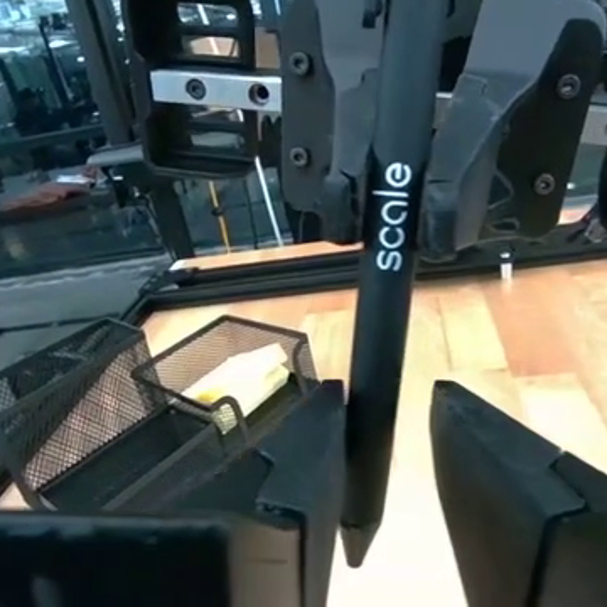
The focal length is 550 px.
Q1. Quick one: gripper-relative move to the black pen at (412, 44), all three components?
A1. Right: 0.2 cm, up: 6.6 cm, forward: 0.2 cm

